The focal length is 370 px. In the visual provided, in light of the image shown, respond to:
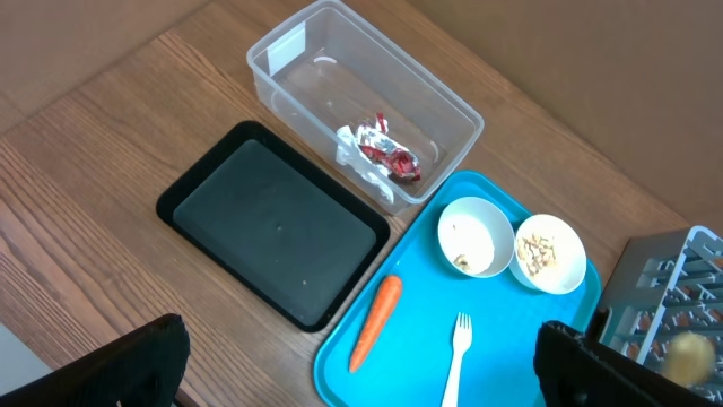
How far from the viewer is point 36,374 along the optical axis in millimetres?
416

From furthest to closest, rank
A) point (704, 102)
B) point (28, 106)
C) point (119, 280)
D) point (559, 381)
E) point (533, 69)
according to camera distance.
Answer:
point (533, 69) > point (704, 102) > point (28, 106) > point (119, 280) > point (559, 381)

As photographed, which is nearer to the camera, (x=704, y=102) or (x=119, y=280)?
(x=119, y=280)

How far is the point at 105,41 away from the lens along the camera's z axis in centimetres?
52.5

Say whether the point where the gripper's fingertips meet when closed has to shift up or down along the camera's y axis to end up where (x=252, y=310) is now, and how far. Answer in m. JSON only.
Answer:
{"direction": "down", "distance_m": 0.105}

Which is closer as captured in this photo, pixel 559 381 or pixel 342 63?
pixel 559 381

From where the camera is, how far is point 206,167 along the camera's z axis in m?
0.525

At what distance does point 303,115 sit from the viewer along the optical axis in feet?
1.634

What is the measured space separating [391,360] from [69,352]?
15.43 inches

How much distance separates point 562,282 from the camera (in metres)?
0.558

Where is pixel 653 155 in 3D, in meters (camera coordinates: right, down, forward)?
(0.512, -0.087, 0.640)

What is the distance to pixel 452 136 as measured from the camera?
59.3cm

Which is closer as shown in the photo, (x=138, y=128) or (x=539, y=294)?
(x=138, y=128)

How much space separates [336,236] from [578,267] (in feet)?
1.219

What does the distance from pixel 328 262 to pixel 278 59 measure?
318 millimetres

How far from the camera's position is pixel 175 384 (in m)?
0.090

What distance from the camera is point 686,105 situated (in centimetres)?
55.5

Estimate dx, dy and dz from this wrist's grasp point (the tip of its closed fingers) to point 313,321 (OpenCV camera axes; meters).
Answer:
(-0.065, 0.123, 0.397)

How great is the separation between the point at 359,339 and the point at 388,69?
40.8 centimetres

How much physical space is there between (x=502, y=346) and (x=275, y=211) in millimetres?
383

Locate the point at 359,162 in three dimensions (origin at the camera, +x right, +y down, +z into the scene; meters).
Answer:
(-0.004, -0.057, 0.494)

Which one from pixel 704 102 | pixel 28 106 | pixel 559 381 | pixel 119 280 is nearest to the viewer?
pixel 559 381

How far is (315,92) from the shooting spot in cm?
61.2

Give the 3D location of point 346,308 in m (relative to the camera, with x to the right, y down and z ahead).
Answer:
(-0.023, 0.142, 0.506)

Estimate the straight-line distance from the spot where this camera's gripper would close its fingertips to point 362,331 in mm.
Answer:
416

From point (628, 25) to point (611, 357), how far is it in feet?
2.109

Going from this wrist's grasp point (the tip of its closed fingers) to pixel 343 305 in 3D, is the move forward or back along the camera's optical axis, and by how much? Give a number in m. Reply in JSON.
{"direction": "forward", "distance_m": 0.411}
